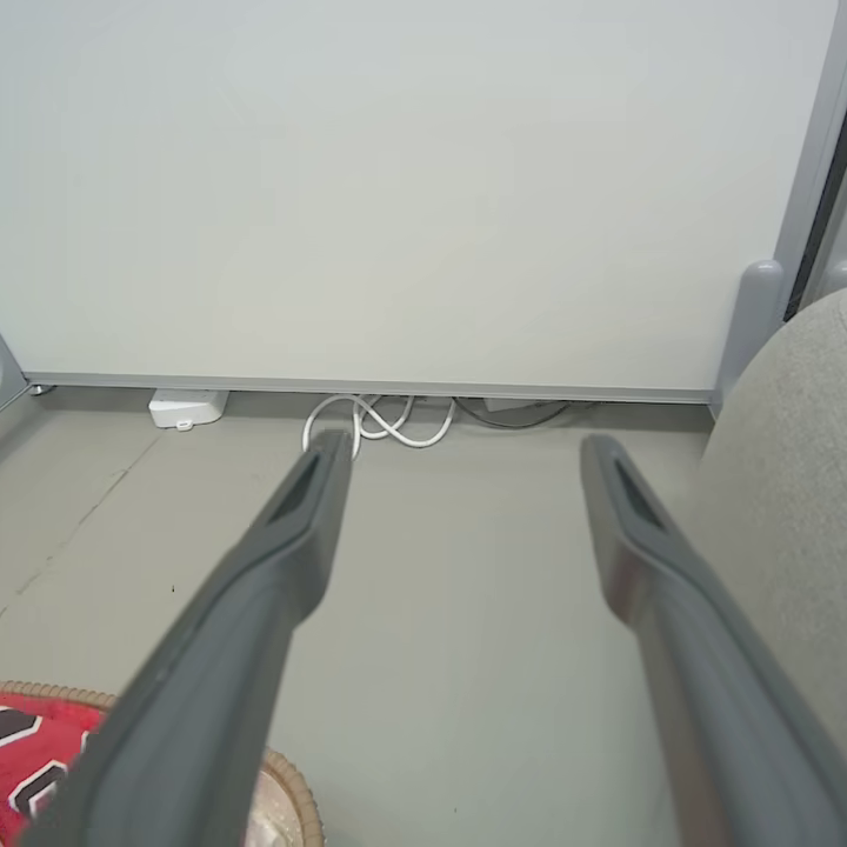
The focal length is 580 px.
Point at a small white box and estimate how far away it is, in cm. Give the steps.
Pixel: (185, 409)
Opposite edges: (149, 410), (222, 410)
Apparent size = 222 - 149 = 73 px
Real size ≈ 9.8 cm
Depth = focal length × real size / apparent size = 580 × 9.8 / 73 = 77.9 cm
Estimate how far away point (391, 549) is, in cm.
61.8
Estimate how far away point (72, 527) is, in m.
0.659
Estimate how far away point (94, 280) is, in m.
0.683
